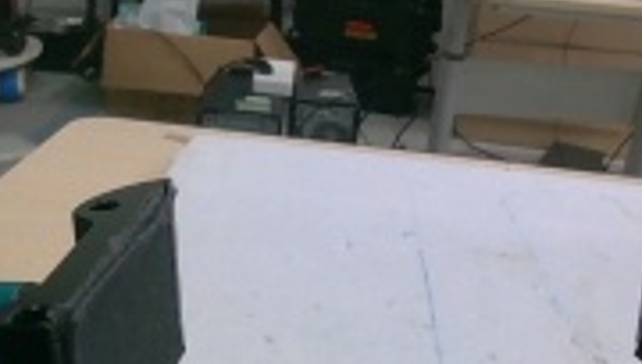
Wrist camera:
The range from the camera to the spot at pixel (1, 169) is 81.7 inches.
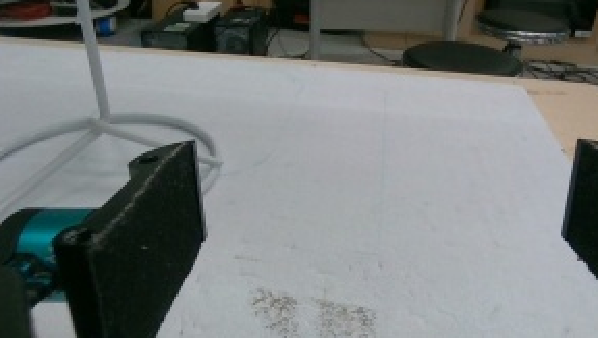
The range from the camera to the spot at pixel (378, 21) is 70.2 inches.
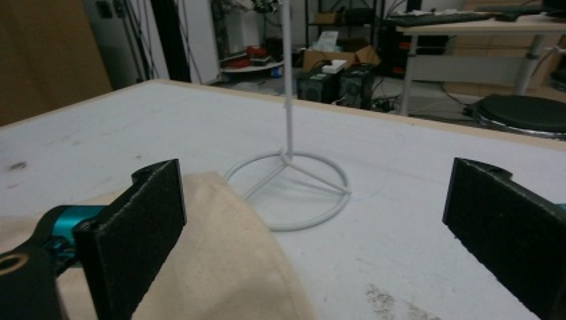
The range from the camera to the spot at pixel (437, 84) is 98.0 inches.
